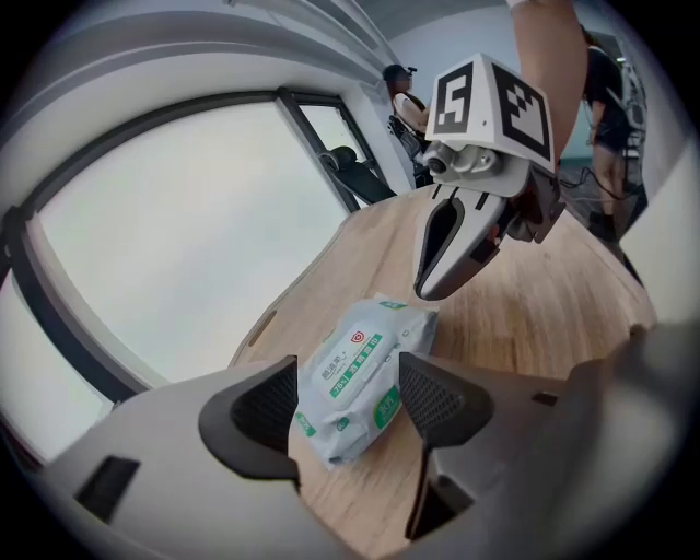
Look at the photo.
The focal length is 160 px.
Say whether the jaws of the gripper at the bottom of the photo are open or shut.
The jaws are open.
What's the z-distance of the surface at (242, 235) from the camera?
70.8 centimetres
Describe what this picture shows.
A fisheye view shows a gripper reaching towards a white and green packet on a wooden table, with a second gripper bearing black-and-white markers opposite and people in the background.
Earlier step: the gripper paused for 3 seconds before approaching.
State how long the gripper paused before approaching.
The gripper paused for 3 seconds.
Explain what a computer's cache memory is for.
Cache memory keeps frequently used data close to the processor so it can be reached quickly.
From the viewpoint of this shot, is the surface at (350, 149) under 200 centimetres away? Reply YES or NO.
YES
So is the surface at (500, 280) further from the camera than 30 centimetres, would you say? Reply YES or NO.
NO
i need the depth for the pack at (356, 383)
13.8 centimetres
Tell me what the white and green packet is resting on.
The packet is resting on the wooden table.
